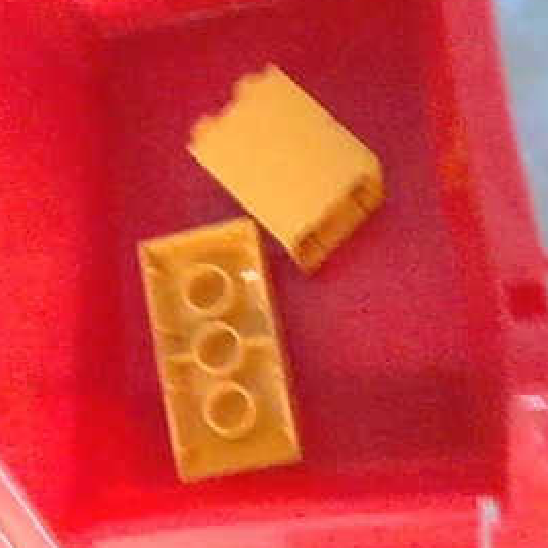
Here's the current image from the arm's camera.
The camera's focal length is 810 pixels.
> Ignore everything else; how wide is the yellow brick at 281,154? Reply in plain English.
Around 0.031 m, I'd say.
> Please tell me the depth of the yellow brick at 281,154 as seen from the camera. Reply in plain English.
The yellow brick at 281,154 sits about 0.204 m away.
